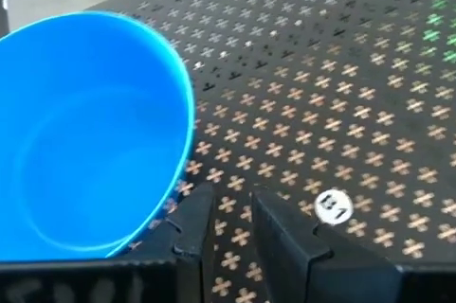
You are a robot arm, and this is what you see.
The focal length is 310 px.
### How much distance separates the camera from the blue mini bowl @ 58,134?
about 7 in

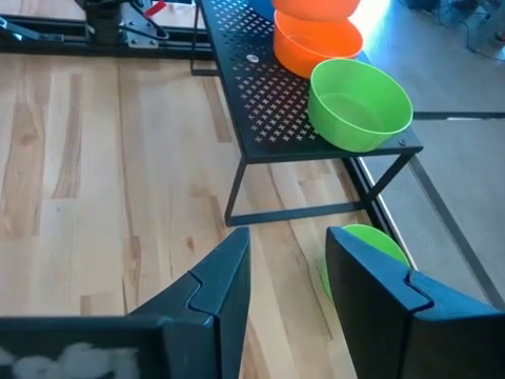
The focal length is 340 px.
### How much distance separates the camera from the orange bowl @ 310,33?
about 18 in

